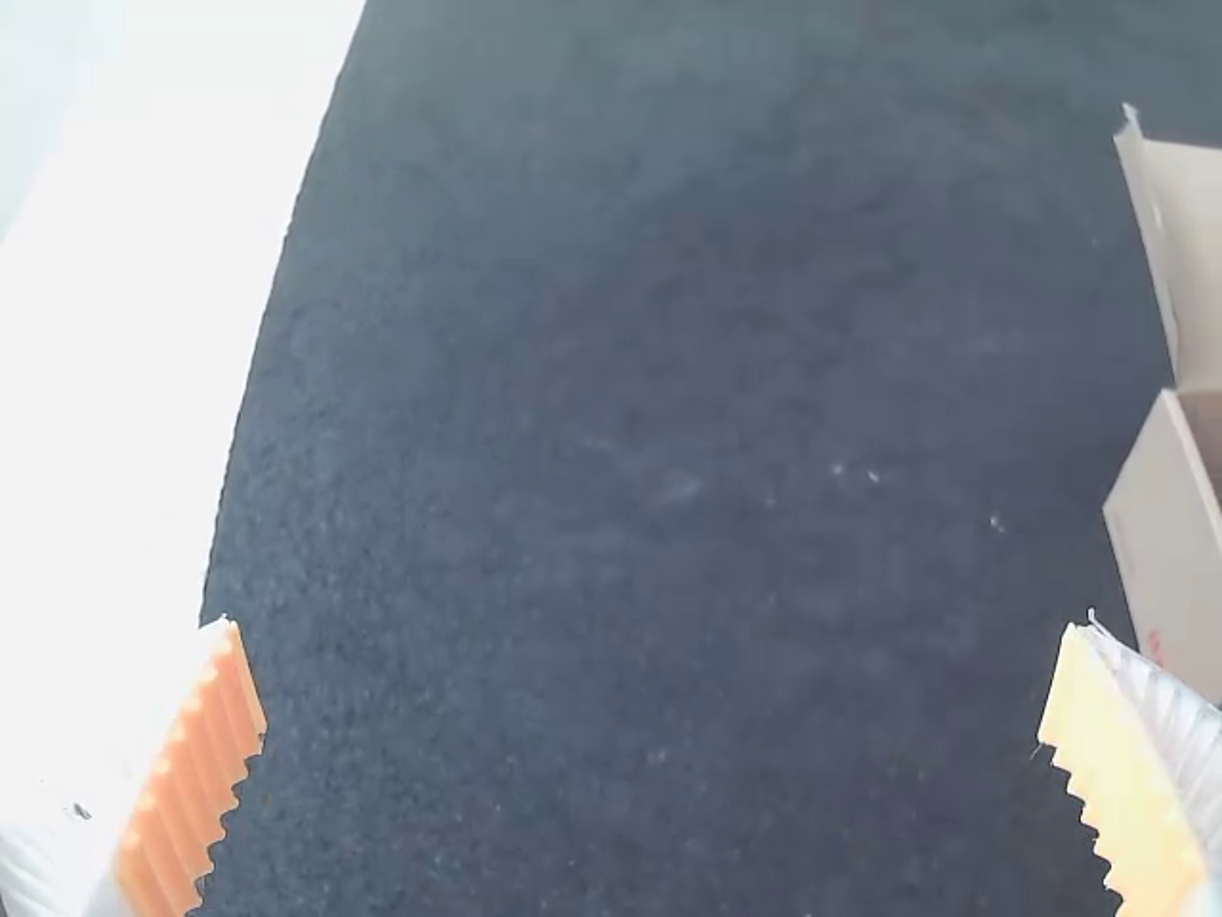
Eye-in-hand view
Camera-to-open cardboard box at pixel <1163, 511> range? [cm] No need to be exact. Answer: 39 centimeters
